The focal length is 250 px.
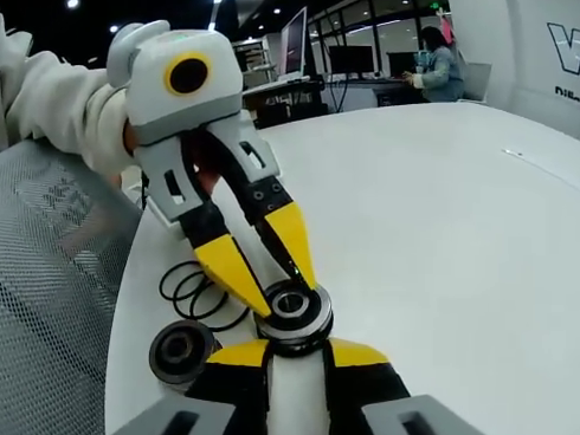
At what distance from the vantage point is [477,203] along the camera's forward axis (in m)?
0.199

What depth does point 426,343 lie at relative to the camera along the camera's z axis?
0.346ft

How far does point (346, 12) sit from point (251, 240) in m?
4.995

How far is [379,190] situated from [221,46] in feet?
0.660

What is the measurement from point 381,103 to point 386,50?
2272 mm

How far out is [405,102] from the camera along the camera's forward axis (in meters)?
1.886

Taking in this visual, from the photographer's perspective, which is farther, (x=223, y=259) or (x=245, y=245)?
(x=245, y=245)

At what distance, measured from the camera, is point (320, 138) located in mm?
454

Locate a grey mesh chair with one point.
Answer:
(19,289)

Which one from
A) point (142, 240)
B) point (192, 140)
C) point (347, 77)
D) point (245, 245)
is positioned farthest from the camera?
point (347, 77)

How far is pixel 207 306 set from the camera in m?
0.156

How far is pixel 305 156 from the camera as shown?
374 millimetres

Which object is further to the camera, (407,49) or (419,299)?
(407,49)

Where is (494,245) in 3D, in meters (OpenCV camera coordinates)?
(0.162, 0.021, 0.149)

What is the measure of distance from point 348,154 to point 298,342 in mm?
303

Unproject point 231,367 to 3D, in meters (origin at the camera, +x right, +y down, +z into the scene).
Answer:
(-0.023, 0.058, 0.082)

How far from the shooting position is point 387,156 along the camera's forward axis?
12.99 inches

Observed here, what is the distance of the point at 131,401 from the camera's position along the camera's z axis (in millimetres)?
94
